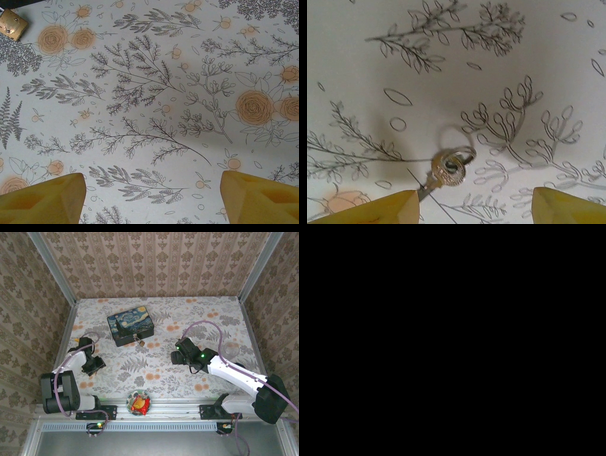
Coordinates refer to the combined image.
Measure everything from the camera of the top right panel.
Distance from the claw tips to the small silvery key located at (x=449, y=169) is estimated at 2 centimeters.
